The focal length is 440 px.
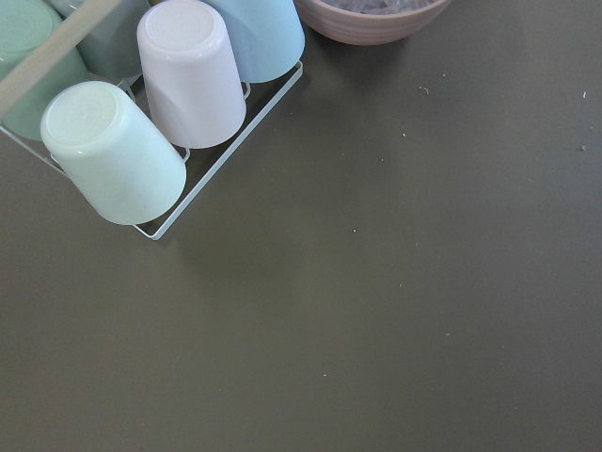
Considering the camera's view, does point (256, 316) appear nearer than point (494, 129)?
Yes

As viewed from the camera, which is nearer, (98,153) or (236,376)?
(98,153)

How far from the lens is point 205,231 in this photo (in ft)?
1.358

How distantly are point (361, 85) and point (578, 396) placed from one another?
35.5 centimetres

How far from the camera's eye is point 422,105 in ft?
1.458

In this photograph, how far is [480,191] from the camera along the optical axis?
1.398 feet

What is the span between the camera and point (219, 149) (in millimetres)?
429

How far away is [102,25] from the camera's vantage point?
30.5 cm

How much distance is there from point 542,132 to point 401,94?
146 mm

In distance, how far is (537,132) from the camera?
44.0cm

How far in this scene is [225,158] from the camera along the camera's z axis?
0.426 metres

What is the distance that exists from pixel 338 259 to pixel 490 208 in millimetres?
156

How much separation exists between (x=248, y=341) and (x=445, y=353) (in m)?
0.177

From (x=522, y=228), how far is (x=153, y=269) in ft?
1.151

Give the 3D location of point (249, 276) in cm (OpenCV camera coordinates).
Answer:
(-4.8, 4.4, 40.6)

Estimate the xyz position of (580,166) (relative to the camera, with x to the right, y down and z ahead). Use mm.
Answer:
(277, -62, 433)

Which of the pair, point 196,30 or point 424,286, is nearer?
point 196,30

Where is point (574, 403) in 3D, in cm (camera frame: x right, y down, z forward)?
(24.2, 15.5, 38.6)

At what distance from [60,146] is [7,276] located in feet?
0.703

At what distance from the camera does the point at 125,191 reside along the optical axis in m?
0.291

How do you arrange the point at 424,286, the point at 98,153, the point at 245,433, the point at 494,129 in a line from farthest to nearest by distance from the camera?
the point at 494,129, the point at 424,286, the point at 245,433, the point at 98,153

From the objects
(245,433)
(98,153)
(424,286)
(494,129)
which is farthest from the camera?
(494,129)

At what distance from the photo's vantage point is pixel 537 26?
46.5cm
